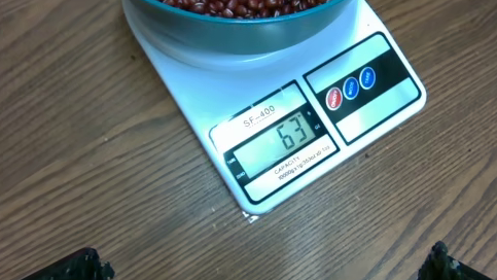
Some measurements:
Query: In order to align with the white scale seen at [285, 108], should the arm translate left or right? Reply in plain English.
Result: Right for the white scale.
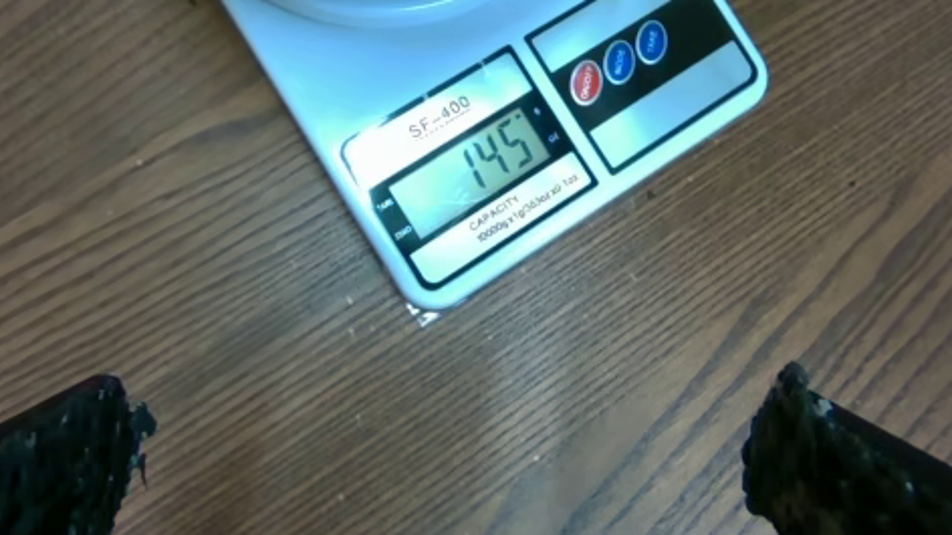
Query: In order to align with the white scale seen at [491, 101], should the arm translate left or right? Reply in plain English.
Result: Right for the white scale.
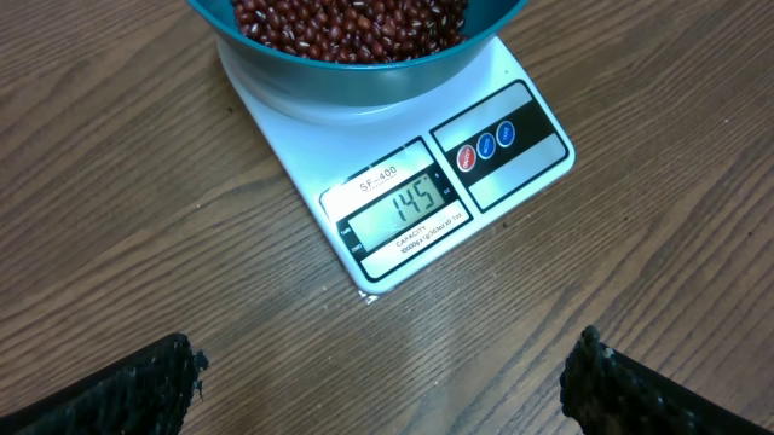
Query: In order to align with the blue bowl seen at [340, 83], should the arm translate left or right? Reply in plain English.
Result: Left for the blue bowl.
